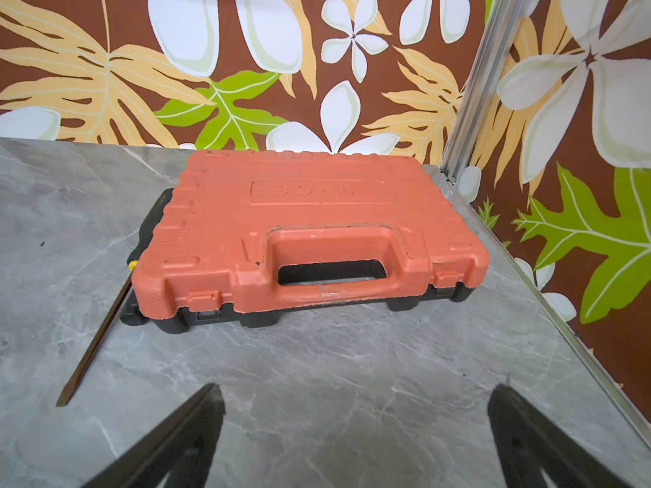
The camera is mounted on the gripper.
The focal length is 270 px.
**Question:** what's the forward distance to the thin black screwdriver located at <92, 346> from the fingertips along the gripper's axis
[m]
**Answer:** 0.073 m.

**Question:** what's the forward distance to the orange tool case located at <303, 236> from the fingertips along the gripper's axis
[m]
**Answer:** 0.133 m.

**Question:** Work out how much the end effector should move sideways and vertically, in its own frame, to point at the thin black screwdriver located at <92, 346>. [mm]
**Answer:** 180 mm left, 54 mm down.

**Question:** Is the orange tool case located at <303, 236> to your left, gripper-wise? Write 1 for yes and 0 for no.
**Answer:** 1

